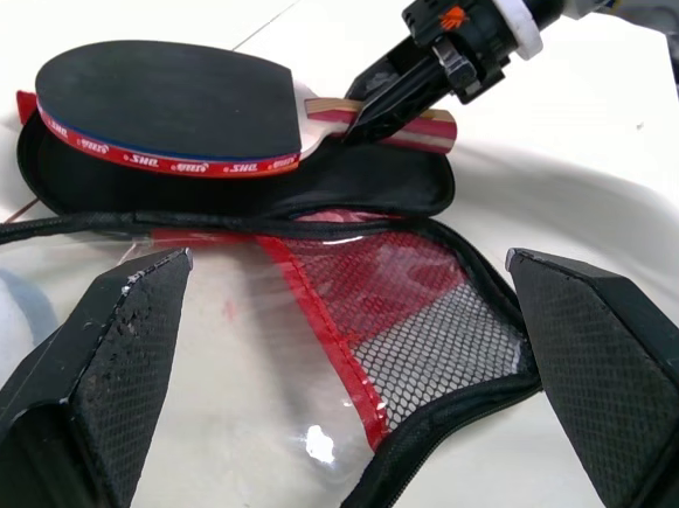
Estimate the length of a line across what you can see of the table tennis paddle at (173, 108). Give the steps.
Real size: about 16.2 cm
Edge pixels: (36, 91), (344, 130)
Size in the image = sqrt((344 - 36)^2 + (130 - 91)^2) = 310 px
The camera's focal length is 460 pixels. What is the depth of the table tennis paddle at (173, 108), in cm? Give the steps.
Depth = focal length * real size / size in the image = 460 * 16.2 / 310 = 24.0 cm
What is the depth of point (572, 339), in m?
0.08
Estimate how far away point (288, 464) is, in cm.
17.9
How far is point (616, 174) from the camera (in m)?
0.35
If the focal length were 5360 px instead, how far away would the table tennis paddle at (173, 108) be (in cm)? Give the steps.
Depth = focal length * real size / size in the image = 5360 * 16.2 / 310 = 280.1 cm
